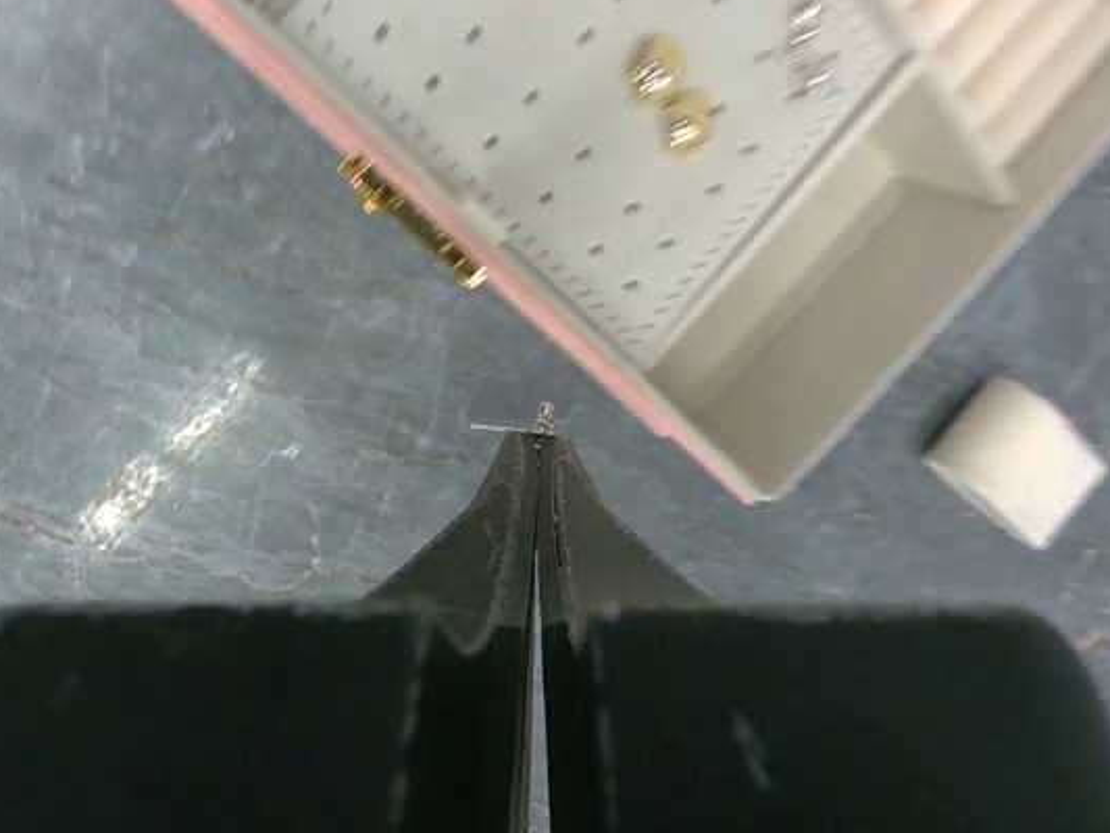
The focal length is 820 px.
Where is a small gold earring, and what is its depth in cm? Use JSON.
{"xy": [659, 67], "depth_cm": 16.7}
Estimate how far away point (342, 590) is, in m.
0.271
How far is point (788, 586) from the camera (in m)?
0.337
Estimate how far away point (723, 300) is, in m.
0.234
